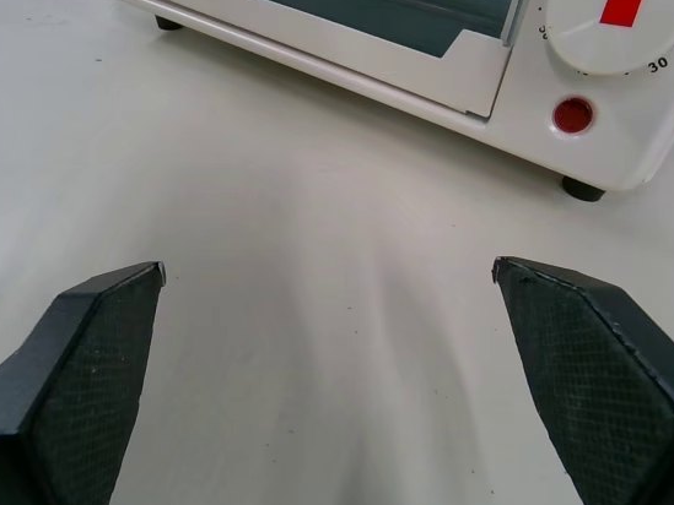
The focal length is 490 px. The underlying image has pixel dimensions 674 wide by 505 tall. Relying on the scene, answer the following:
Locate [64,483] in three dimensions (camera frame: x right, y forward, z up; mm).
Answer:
(-34, 59, -29)

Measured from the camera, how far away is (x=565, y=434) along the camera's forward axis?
0.078 metres

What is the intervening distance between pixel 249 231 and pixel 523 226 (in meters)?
0.110

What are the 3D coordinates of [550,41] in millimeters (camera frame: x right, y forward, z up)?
(72, 166, 72)

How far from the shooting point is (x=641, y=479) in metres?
0.063

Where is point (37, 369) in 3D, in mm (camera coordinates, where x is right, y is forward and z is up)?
(-38, 60, -15)

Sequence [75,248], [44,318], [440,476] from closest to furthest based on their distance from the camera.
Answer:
1. [44,318]
2. [440,476]
3. [75,248]

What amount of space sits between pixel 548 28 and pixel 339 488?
6.19 inches

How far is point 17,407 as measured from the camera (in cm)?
5.5

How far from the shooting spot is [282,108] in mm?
250

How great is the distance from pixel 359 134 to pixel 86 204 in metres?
0.127

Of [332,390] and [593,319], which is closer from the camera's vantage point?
[593,319]

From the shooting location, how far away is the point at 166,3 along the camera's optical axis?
0.256m

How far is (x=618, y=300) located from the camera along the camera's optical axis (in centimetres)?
7.4

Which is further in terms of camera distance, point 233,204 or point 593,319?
point 233,204

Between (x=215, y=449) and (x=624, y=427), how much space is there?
0.098 meters

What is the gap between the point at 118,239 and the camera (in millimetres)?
178

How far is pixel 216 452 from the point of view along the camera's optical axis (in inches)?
5.00

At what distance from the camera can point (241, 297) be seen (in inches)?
6.48

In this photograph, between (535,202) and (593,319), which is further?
(535,202)

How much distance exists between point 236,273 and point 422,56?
4.47 inches

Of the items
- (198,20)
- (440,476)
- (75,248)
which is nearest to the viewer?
(440,476)

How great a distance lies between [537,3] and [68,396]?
0.179m
